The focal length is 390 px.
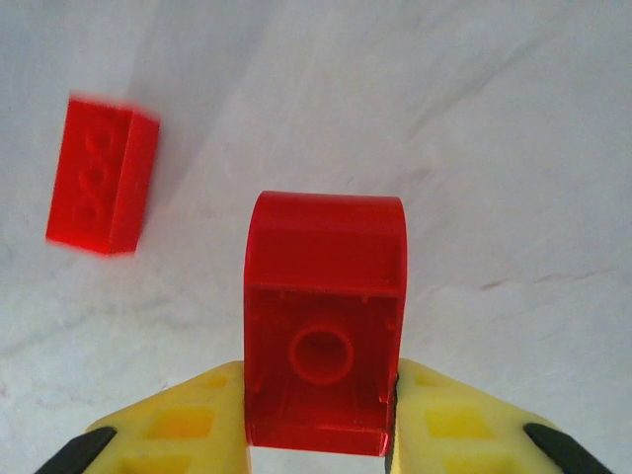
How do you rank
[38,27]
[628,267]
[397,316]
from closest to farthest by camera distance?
[397,316] → [628,267] → [38,27]

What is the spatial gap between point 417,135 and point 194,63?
106 mm

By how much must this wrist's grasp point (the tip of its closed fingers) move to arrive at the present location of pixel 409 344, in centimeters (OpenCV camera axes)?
(4.1, 1.1, 7.5)

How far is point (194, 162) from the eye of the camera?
0.587 feet

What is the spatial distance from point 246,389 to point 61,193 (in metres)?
0.138

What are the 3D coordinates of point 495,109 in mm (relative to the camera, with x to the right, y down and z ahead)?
(75, -53, 158)

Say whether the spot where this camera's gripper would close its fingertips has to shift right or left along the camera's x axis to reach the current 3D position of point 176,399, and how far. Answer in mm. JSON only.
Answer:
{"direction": "left", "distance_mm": 27}

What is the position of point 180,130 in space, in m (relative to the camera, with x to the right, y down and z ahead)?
(-0.061, -0.050, 0.179)

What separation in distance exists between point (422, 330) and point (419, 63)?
0.113 metres

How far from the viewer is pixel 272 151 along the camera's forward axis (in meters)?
0.173

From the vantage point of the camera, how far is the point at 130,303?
0.614 feet

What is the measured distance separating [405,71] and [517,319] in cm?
11.4

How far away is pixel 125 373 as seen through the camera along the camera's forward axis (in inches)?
7.44

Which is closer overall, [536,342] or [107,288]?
[536,342]

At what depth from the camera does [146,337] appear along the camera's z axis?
0.612 ft

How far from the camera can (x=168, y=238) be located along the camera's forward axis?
0.599 feet

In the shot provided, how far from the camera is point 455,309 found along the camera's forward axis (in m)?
0.164

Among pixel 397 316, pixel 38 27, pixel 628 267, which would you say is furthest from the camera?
pixel 38 27

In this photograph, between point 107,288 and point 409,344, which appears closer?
point 409,344

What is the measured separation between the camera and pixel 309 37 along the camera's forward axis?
16.8 centimetres

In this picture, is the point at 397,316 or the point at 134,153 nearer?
the point at 397,316

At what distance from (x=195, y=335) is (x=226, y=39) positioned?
13.7 centimetres

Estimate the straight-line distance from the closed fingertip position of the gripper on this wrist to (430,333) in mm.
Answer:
88

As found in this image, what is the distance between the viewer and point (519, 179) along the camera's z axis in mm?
158

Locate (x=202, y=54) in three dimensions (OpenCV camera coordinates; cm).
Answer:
(-4.9, -8.4, 17.6)

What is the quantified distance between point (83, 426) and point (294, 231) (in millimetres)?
188

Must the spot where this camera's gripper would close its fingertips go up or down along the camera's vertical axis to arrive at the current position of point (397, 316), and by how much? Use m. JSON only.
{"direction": "up", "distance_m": 0.020}
